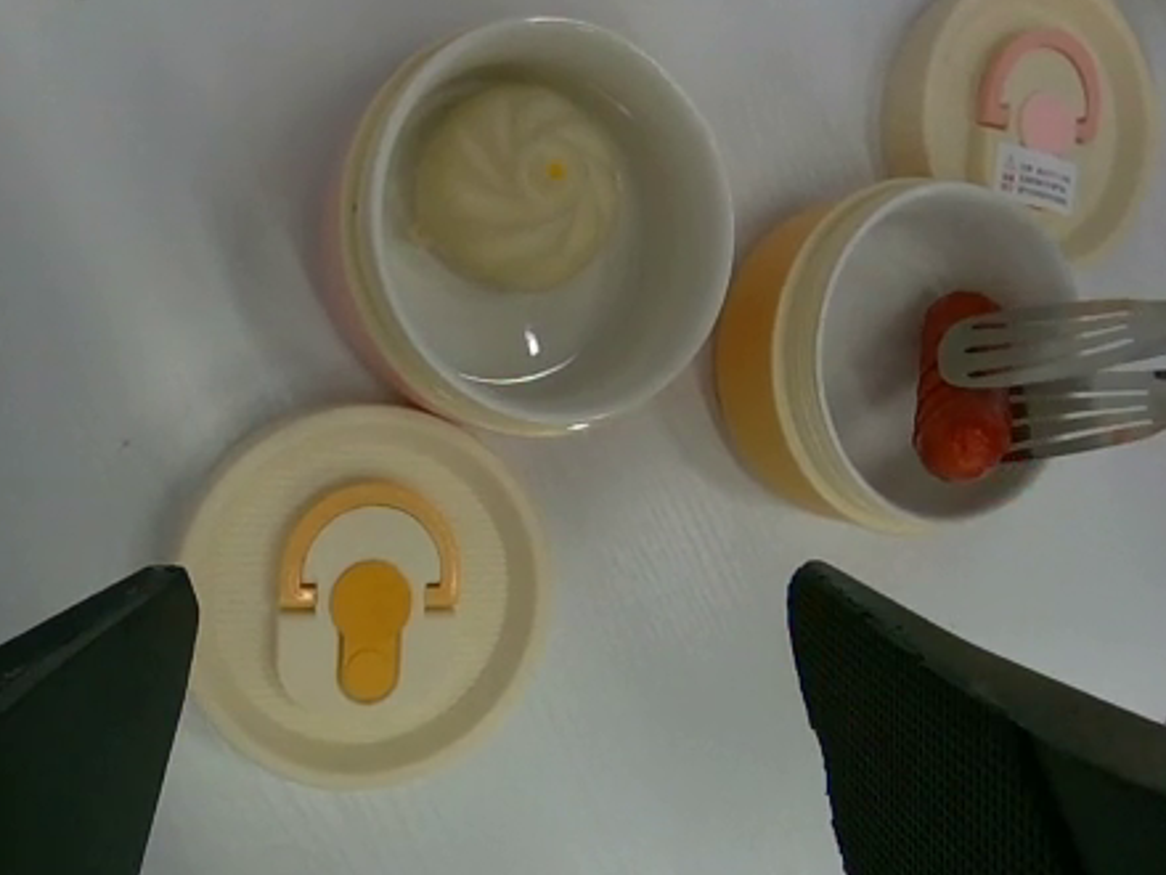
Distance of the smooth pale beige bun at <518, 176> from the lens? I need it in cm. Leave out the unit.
27.7
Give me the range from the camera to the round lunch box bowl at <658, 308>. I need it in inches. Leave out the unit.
12.2
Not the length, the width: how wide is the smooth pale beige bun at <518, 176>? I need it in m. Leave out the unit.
0.058
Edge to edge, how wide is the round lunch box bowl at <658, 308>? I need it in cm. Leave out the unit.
11.2
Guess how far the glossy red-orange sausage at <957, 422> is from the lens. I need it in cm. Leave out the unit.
33.0
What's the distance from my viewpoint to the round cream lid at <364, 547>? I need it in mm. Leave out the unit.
303
